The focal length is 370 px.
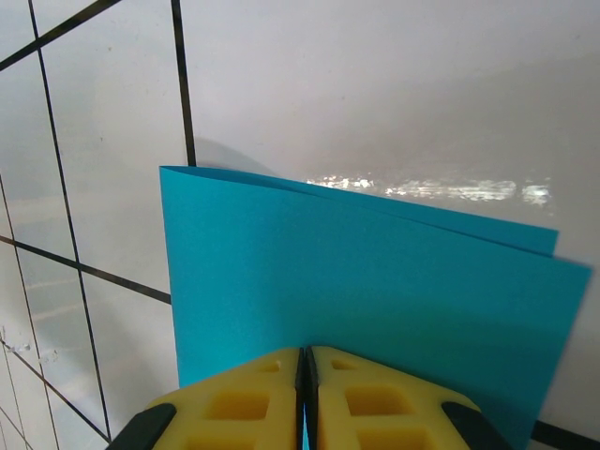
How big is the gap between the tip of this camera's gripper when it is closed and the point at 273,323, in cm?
1.4

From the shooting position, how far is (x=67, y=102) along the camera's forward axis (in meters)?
0.152

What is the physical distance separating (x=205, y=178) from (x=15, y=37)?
15.0cm

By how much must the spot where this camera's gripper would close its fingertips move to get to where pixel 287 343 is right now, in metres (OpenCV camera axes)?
(-0.005, -0.005, 0.003)

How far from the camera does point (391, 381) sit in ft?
0.231

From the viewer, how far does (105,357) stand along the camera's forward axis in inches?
7.09

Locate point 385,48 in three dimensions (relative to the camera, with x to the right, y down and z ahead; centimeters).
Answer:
(1.6, -3.3, 6.7)

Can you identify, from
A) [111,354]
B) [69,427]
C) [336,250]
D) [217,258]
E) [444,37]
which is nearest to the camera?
[444,37]

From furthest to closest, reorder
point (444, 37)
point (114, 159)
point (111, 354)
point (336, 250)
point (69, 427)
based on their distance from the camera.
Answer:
point (69, 427) → point (111, 354) → point (114, 159) → point (336, 250) → point (444, 37)

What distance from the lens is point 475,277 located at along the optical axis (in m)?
0.064

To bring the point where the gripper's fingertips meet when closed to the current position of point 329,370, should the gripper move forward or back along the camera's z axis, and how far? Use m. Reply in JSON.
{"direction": "back", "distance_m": 0.018}

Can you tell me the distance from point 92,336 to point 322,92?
17.7cm

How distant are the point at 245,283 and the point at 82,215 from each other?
0.106m

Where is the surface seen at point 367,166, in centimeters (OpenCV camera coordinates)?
(1.4, -1.2, 7.4)

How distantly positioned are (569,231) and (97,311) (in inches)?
7.35

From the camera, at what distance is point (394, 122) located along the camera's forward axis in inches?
2.70

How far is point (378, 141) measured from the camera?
0.071 meters

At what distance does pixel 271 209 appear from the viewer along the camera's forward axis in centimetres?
9.0

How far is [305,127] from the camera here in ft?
0.266

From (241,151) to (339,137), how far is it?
0.030 m

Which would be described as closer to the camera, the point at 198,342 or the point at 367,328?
the point at 367,328

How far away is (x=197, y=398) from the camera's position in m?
0.066

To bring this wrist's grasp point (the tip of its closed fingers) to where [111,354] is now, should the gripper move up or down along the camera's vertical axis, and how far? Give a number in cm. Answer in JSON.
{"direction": "down", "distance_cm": 2.6}

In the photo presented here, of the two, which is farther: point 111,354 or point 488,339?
point 111,354

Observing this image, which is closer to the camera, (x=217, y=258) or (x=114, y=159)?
(x=217, y=258)

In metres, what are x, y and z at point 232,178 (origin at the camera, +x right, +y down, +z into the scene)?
(-0.018, -0.013, 0.096)
